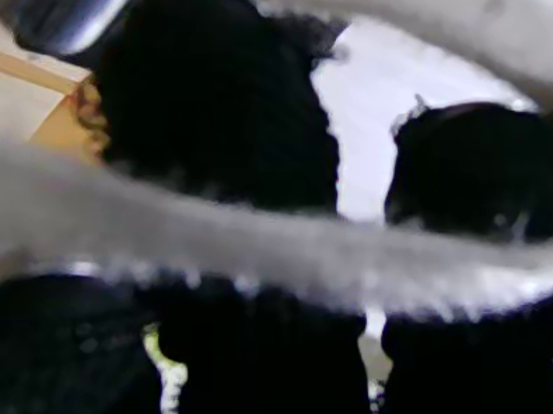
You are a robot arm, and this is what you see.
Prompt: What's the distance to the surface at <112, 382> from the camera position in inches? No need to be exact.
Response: ~3 in

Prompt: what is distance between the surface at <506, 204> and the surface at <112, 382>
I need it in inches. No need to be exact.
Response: ~2 in

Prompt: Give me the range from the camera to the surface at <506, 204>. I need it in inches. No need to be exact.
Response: ~3 in

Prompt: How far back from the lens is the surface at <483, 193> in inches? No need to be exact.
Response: ~3 in

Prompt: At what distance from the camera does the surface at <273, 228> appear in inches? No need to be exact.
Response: ~3 in

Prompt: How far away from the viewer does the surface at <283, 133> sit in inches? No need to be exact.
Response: ~3 in

